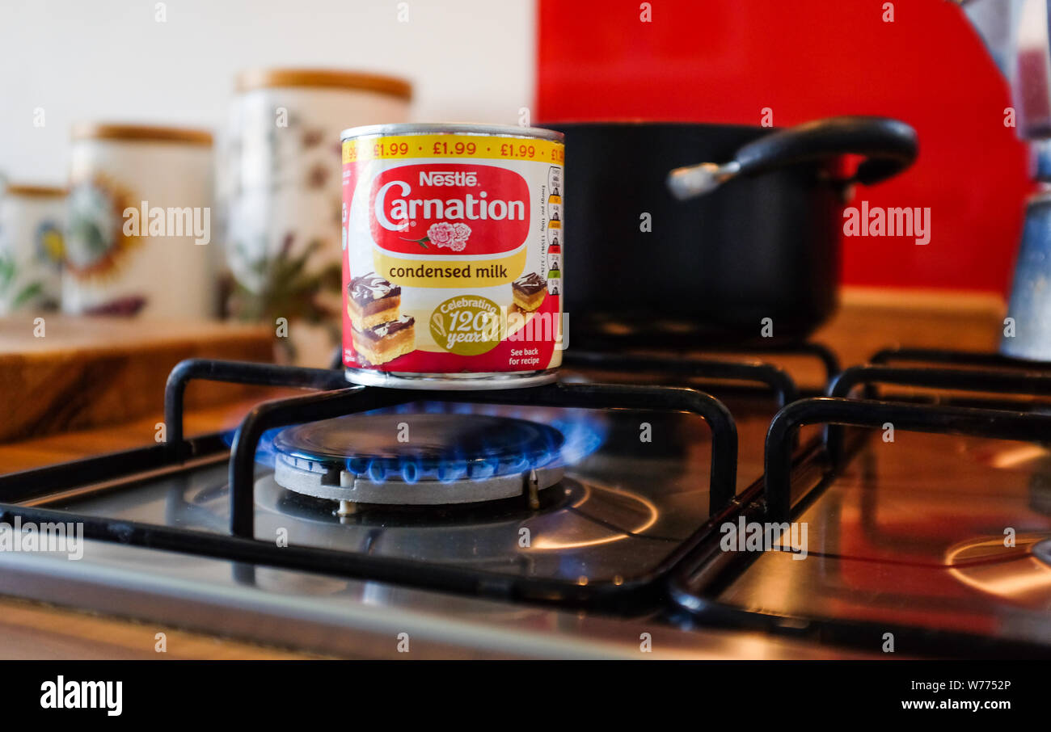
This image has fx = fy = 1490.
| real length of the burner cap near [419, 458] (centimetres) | 9.7 |
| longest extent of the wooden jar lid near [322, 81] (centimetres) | 10.5 |
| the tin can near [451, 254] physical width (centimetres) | 7.3 |
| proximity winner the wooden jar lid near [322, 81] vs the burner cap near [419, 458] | burner cap |
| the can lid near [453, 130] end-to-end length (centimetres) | 7.4 |
